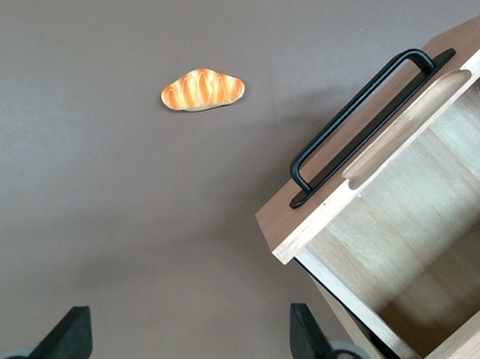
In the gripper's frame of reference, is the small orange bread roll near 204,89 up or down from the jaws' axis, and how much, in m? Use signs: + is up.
0.143
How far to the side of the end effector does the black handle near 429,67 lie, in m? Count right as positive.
0.212
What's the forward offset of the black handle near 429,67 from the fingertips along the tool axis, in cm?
17.0
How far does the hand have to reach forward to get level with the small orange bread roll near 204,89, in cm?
41.7
